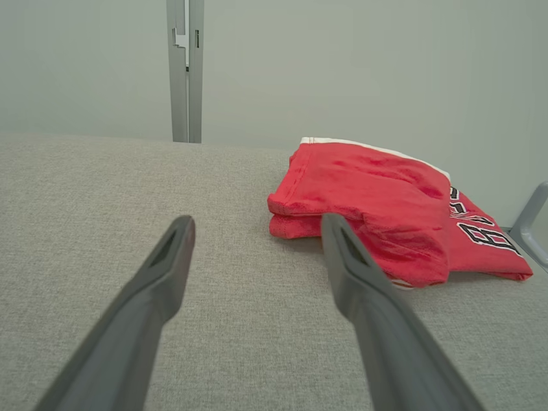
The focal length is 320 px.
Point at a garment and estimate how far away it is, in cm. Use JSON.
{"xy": [382, 207], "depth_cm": 24.6}
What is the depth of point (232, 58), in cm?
65.7
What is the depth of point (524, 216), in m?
0.92
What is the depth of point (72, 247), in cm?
27.1
